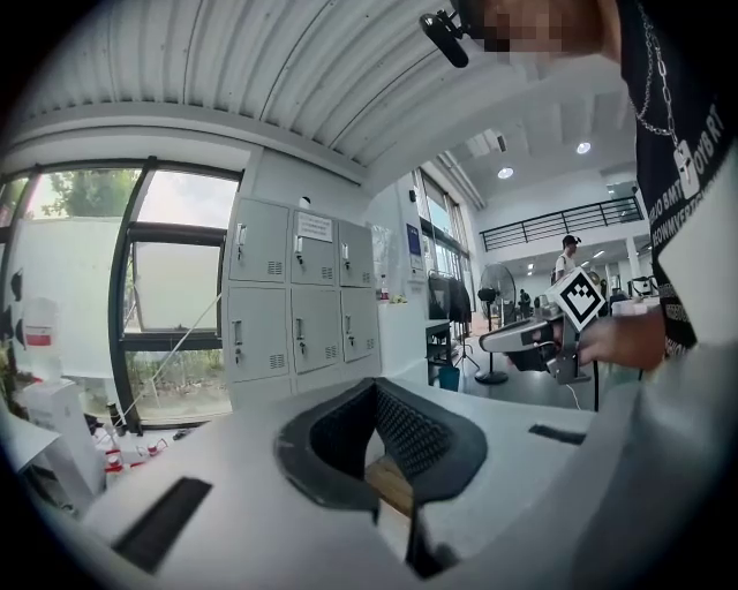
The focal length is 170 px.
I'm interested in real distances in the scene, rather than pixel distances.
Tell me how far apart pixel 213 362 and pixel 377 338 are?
137.7 cm

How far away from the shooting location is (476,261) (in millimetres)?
4981

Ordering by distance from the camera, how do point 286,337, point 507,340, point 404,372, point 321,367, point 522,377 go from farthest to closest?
point 522,377 > point 404,372 > point 321,367 > point 286,337 > point 507,340

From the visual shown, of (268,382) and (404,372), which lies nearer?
(268,382)

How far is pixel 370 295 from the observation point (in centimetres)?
118.4

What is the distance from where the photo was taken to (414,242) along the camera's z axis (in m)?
2.489

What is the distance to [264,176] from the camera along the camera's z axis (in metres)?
1.166

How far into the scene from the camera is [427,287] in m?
2.598

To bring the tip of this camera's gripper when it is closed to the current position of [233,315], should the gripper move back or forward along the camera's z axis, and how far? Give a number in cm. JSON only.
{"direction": "forward", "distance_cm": 53.2}

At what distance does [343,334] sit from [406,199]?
7.988 ft

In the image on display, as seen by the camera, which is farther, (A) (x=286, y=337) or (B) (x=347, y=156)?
(B) (x=347, y=156)

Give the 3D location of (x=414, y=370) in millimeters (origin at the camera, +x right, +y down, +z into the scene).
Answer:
(358, 609, 1299)

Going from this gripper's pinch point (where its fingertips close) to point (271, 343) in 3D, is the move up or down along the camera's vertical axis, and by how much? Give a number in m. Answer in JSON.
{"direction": "down", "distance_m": 0.180}

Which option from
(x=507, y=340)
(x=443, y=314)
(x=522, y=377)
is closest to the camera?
(x=507, y=340)

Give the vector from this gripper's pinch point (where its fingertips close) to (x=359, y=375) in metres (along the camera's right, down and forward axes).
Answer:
(-0.074, 0.460, 0.934)

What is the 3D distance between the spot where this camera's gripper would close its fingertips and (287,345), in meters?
0.815

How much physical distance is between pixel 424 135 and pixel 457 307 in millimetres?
2193

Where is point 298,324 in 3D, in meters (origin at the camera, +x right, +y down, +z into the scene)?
(-0.360, 0.152, 0.835)

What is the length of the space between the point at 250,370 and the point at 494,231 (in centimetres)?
739.7

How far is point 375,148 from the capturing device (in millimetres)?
1565

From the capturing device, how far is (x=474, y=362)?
223.8 centimetres

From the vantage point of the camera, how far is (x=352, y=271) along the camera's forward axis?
110.5 centimetres

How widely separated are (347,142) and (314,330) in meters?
1.865

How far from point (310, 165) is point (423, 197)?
2.787 m

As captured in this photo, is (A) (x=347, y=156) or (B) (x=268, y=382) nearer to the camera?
(B) (x=268, y=382)

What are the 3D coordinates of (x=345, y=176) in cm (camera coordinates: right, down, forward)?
(-26.9, -130.5, 170.9)

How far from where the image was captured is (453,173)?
4.242m
